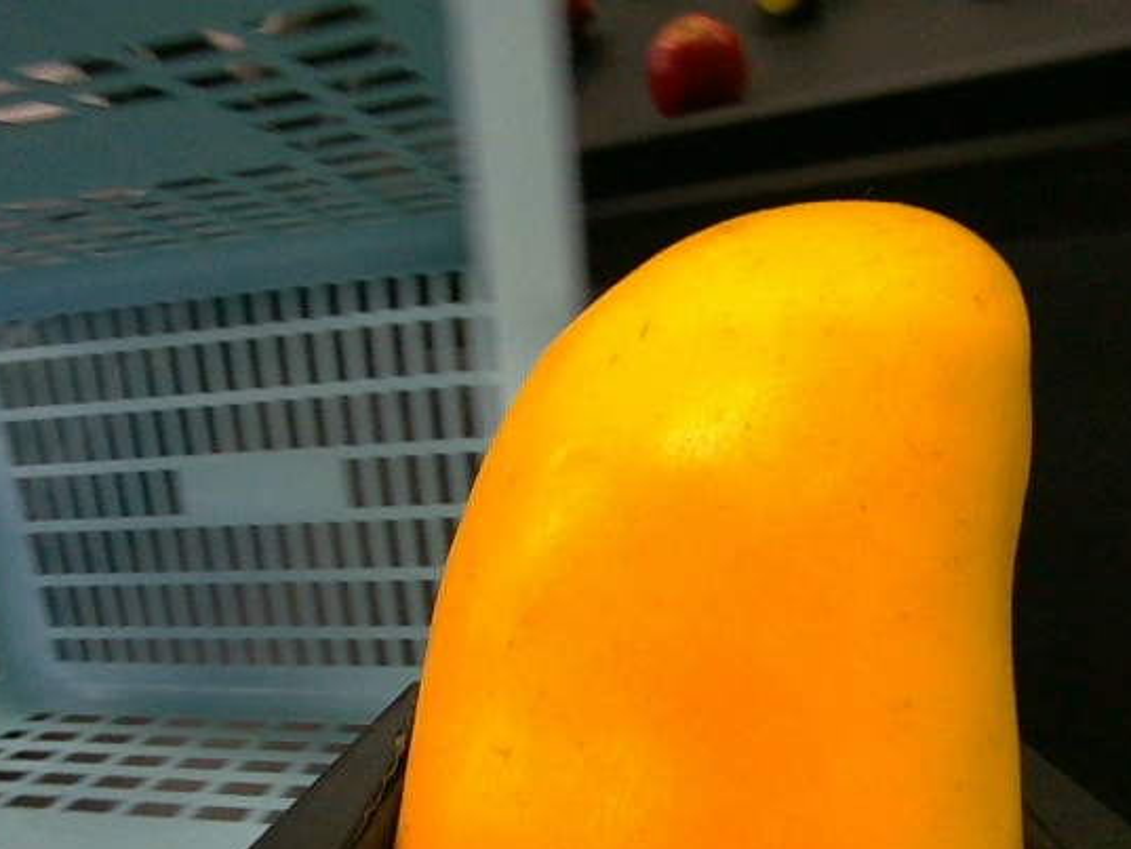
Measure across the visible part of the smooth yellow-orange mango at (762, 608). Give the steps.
Physical size ~ 5.0 cm
Opposite edges: (438, 602), (1012, 614)
Size in pixels = sqrt((1012 - 438)**2 + (614 - 602)**2) = 574 px
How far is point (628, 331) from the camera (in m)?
0.073
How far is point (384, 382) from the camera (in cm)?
35.1
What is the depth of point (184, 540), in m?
0.382
